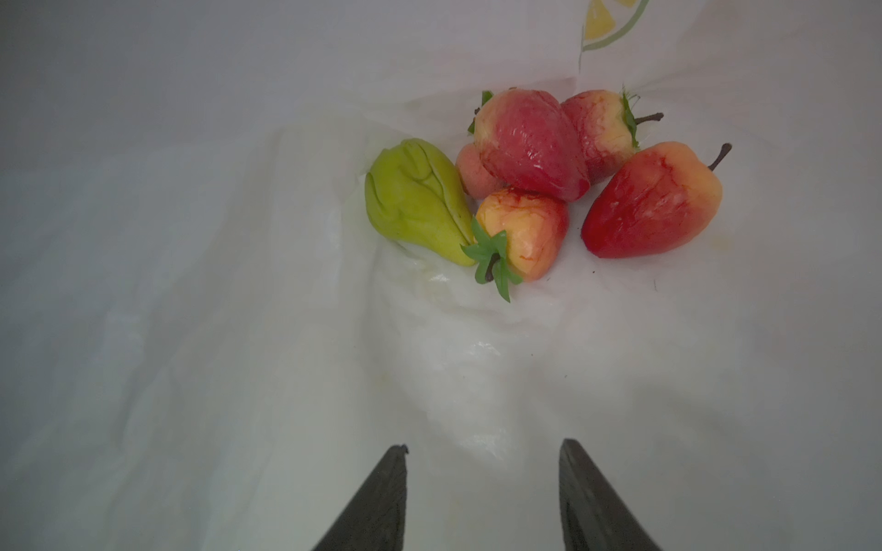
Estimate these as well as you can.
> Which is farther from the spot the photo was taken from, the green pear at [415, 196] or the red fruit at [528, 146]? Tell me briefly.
The green pear is deeper.
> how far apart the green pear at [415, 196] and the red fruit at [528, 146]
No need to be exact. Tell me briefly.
Approximately 7 cm.
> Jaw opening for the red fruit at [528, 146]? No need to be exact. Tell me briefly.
Around 5 cm, I'd say.
